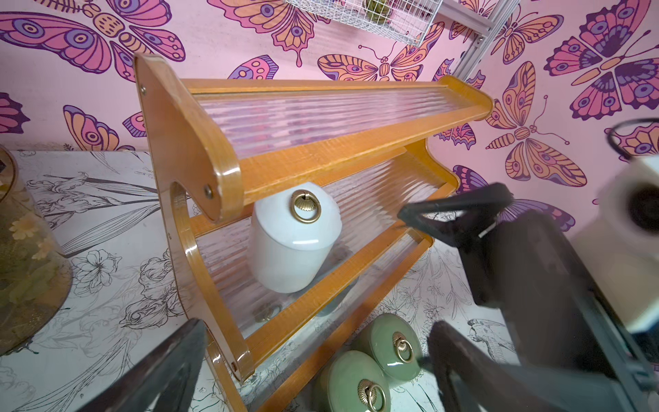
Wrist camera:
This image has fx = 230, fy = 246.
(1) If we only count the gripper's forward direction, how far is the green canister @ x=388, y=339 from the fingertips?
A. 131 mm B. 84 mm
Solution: A
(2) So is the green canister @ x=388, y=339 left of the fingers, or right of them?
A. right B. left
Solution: A
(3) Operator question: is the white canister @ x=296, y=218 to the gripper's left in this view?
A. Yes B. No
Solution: A
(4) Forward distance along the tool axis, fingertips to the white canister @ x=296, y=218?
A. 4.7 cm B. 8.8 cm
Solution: B
